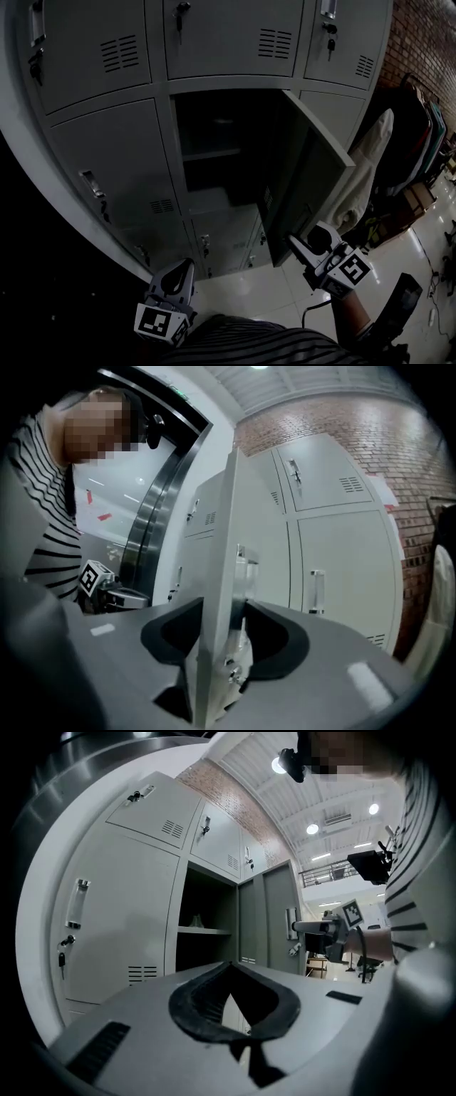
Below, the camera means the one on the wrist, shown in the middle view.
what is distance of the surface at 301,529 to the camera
The camera is 270 mm from the surface at 301,529.

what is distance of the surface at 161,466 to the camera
The camera is 755 mm from the surface at 161,466.

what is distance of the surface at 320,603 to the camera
The camera is 189 mm from the surface at 320,603.

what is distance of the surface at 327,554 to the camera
The camera is 212 mm from the surface at 327,554.

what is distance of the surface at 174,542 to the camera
The camera is 621 mm from the surface at 174,542.

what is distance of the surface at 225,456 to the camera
The camera is 1279 mm from the surface at 225,456.

